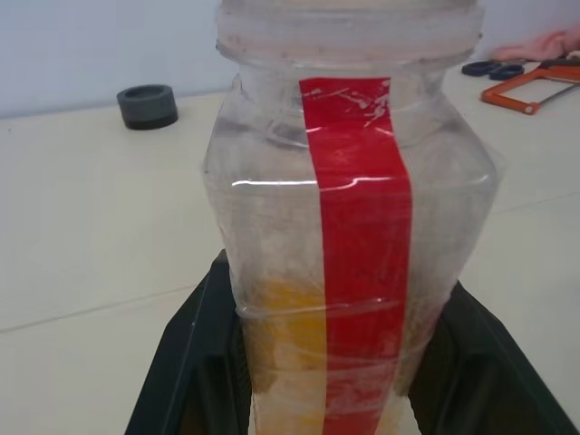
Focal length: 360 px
Query: What's the camera's distance to the surface at (284,403) (inches)?
Result: approx. 2.7 in
Query: Check whether the distance from the camera to the surface at (139,121) is below 11 in.
Result: no
Query: Could you estimate how much farther the surface at (53,331) is from the camera than the surface at (173,327) (inches)?
Result: approx. 4.7 in
Query: Estimate the camera's range to the surface at (283,337). Measure in inches.
Result: approx. 2.4 in
Query: How far is the surface at (295,317) from me, looking through this camera (inches)?
Result: approx. 2.4 in
